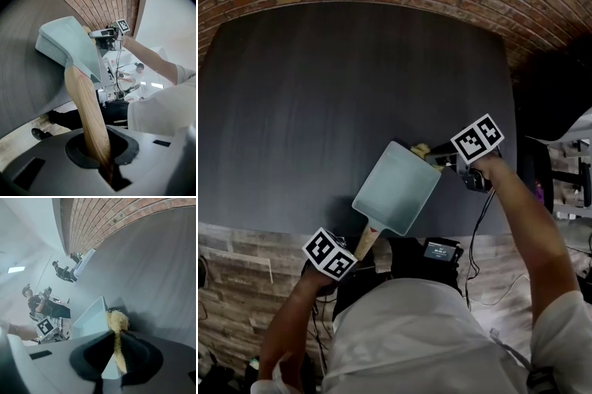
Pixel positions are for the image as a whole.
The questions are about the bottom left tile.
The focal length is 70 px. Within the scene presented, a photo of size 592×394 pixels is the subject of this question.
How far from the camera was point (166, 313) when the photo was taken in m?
0.08

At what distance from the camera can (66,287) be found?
4273 mm

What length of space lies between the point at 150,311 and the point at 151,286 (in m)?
0.05

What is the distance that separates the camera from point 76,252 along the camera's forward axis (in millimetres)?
2360

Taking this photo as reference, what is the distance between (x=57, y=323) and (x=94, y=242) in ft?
13.94

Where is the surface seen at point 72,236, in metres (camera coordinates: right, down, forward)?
(-0.571, -1.162, 1.228)

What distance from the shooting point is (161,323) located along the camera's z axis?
80mm

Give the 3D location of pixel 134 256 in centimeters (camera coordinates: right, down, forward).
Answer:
(11.0, -12.5, 18.9)

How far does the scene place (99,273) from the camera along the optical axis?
36.2cm

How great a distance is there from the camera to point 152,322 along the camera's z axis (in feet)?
0.30

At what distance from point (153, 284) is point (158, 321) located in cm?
7.2

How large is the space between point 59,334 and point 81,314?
0.450 ft

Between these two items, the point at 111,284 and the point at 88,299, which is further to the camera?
the point at 88,299

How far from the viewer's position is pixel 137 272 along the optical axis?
15.8 centimetres

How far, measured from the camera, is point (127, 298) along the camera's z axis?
0.15 m

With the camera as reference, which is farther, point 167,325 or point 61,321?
point 61,321

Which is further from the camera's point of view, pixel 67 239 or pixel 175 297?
pixel 67 239
